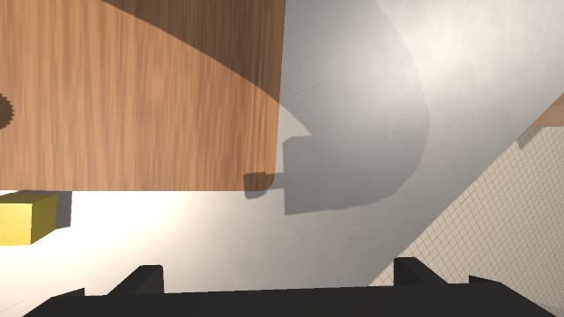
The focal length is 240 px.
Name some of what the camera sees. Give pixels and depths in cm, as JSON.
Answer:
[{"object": "block", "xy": [26, 217], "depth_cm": 15.2}]

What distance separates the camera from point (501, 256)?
1253mm

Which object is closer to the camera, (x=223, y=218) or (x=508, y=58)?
(x=223, y=218)

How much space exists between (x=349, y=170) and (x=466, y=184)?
0.550 feet

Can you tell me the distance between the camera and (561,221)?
1.382 meters

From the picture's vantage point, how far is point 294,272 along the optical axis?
24.0 cm

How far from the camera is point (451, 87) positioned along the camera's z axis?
0.918 ft

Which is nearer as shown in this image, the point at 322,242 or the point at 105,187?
the point at 105,187

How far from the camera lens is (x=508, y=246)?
1.261 m

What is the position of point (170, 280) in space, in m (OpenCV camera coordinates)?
(-0.094, 0.103, 0.206)

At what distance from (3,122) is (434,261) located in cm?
139.3

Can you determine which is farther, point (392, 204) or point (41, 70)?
point (392, 204)

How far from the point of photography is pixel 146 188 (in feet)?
0.636

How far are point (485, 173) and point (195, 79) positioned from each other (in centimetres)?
142.8

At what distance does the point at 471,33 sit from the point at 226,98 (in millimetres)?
291

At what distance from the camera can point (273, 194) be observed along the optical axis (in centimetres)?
22.7

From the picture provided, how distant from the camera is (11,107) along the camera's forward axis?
0.165m

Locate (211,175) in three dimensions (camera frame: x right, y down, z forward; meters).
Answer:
(-0.060, 0.015, 0.208)
